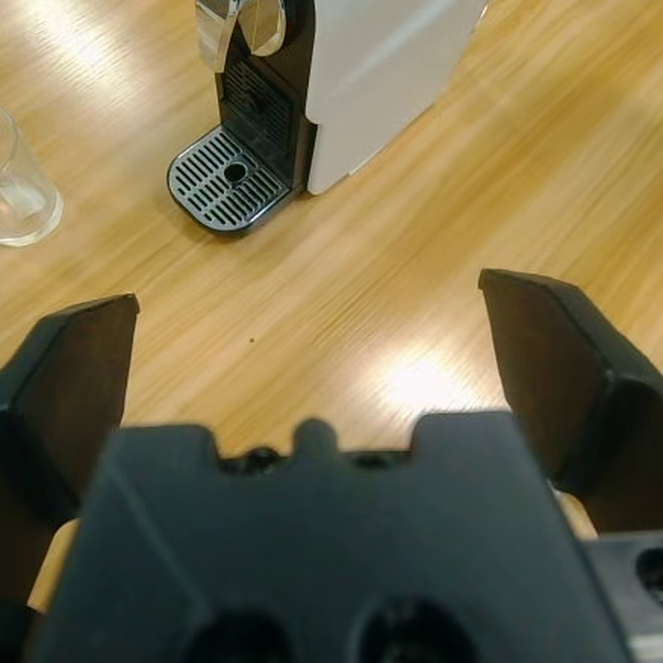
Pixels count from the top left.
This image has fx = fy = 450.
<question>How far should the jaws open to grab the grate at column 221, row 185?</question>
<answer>0.083 m</answer>
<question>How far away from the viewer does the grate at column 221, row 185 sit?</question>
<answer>Somewhere near 0.362 m.</answer>
